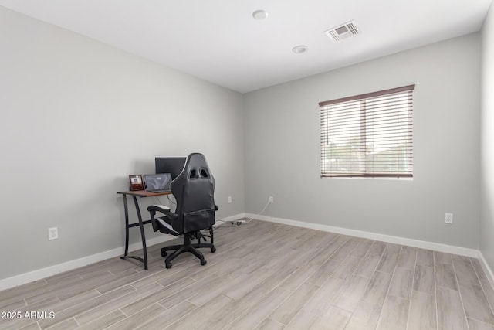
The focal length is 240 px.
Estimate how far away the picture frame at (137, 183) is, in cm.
293.6
